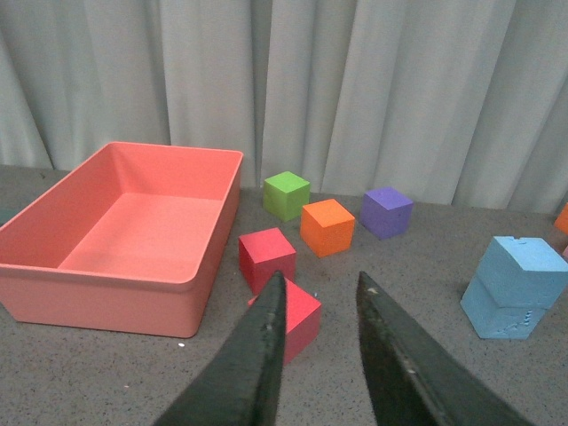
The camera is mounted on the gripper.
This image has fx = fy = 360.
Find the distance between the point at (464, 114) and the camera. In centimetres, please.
61.8 cm
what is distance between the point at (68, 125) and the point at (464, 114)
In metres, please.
0.764 m
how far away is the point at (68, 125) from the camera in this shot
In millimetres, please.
718 mm
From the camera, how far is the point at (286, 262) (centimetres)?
46.6 cm
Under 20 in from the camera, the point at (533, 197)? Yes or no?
no
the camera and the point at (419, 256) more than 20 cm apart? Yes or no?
yes
